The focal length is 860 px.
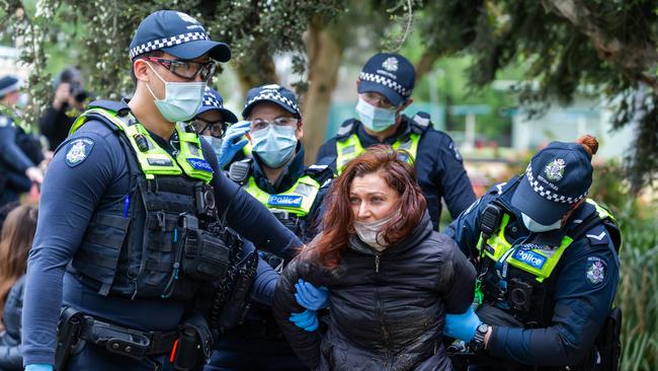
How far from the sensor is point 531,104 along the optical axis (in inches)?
277

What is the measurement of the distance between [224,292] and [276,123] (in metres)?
0.97

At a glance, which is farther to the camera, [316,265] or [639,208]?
[639,208]

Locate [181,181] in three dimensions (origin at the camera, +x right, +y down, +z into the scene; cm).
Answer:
(-53, -1, 306)

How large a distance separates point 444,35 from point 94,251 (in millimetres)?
4251

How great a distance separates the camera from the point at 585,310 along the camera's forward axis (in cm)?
335

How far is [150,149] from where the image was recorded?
2.99 meters

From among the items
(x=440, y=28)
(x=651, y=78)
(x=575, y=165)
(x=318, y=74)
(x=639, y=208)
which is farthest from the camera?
(x=318, y=74)

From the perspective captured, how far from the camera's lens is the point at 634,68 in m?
5.09

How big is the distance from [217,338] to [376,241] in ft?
2.75

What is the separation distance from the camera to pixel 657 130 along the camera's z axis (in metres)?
5.98

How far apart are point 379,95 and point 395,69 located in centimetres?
19

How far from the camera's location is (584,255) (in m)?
3.37

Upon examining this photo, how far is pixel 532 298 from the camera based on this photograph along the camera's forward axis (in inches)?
136

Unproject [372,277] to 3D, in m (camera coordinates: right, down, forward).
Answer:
(0.15, 0.33, 3.06)

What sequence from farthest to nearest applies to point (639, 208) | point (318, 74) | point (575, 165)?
point (318, 74) → point (639, 208) → point (575, 165)

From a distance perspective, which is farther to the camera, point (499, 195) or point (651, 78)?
point (651, 78)

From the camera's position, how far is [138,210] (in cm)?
294

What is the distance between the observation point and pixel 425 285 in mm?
3021

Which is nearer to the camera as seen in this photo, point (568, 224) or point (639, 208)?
point (568, 224)

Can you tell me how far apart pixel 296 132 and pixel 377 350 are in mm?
1394

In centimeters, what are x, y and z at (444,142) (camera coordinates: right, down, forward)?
(65, -24, 481)

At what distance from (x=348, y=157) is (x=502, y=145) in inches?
1765
